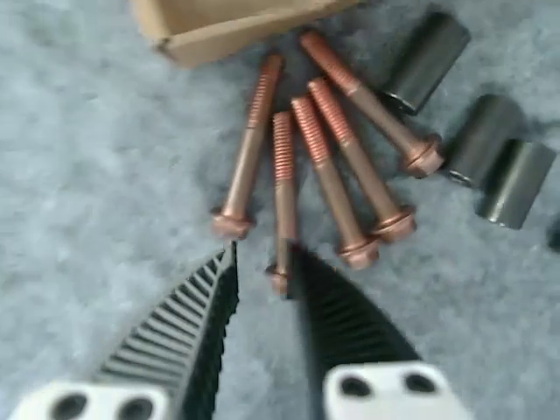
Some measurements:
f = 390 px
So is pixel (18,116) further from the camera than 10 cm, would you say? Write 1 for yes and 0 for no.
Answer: 1
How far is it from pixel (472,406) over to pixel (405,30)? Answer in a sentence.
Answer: The actual distance between pixel (472,406) and pixel (405,30) is close to 17.1 cm.
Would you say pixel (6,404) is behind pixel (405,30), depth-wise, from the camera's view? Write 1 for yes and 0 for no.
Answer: 1
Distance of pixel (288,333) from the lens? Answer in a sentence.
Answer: Along the camera's viewing axis, pixel (288,333) is 18.0 cm out.
